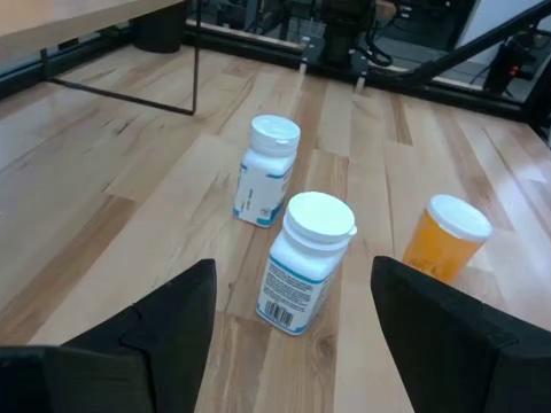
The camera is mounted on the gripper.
### Let me know whether the spot at (444, 208) is farther from the camera than 40 centimetres. Answer yes or no.
no

### The spot at (429, 339) — depth? (in cm)
around 8 centimetres

### What distance separates the spot at (204, 182) from the spot at (427, 371)? (in cm)
around 30 centimetres

### Does the camera see the spot at (261, 384) at a greater distance than the spot at (179, 345)? Answer yes or no.
yes

### Which of the spot at (427, 371) and the spot at (204, 182) is at the front, depth-wise?
the spot at (427, 371)

